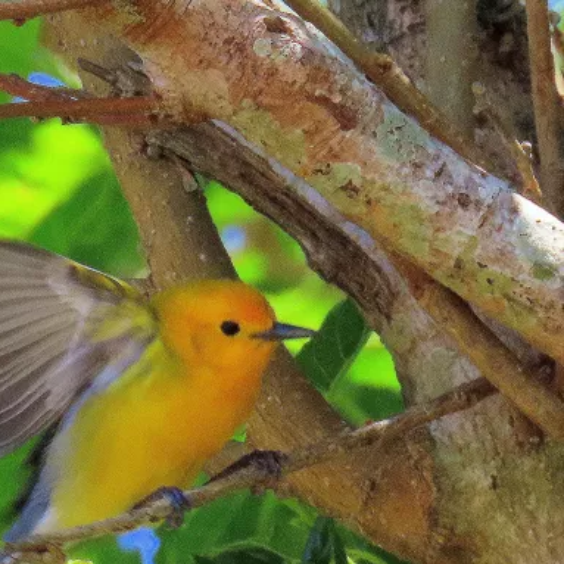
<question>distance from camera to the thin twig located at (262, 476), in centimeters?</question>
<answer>Approximately 39.3 centimeters.</answer>
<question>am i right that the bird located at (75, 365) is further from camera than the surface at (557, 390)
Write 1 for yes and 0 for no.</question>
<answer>1</answer>
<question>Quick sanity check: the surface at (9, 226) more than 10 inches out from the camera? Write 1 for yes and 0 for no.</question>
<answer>1</answer>
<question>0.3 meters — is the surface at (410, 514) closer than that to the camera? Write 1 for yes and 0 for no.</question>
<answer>0</answer>
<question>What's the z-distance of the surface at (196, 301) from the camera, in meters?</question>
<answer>0.448 meters, roughly.</answer>
